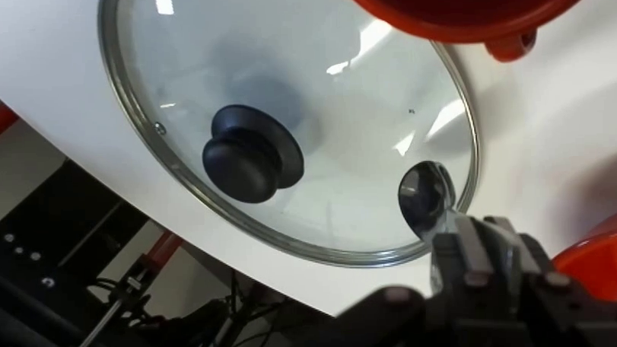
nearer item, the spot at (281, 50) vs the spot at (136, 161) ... the spot at (281, 50)
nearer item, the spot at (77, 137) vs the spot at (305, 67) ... the spot at (305, 67)
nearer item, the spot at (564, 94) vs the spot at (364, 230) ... the spot at (564, 94)
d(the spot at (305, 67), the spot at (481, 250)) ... 195 mm
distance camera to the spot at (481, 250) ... 142 mm
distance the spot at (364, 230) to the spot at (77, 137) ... 253 mm
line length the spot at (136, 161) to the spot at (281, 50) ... 202 mm
